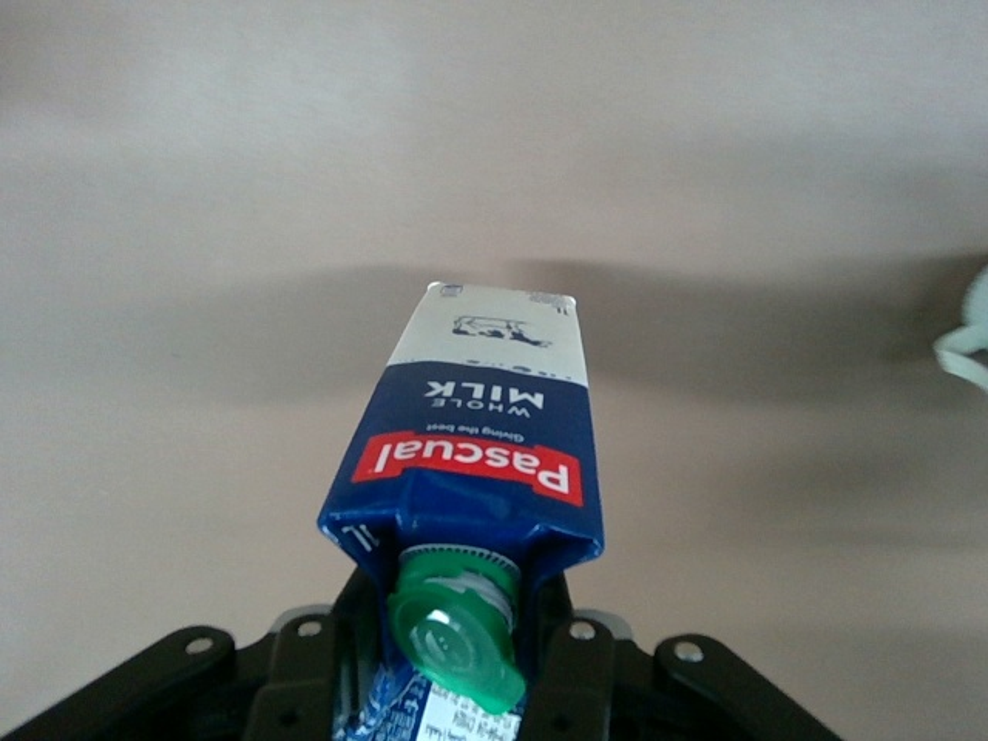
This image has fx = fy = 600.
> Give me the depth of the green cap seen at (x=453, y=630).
The depth is 12.9 cm.
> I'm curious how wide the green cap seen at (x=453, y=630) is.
Something like 2.8 cm.
